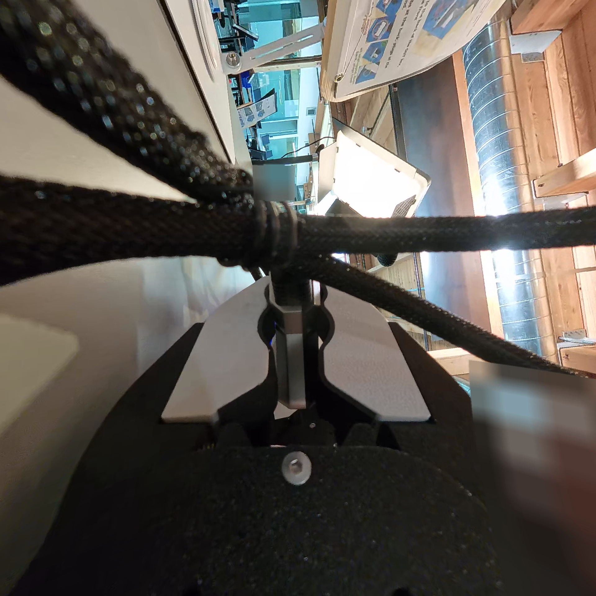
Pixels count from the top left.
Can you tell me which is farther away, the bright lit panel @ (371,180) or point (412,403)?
The bright lit panel @ (371,180) lies farther out.

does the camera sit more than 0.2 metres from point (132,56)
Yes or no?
No

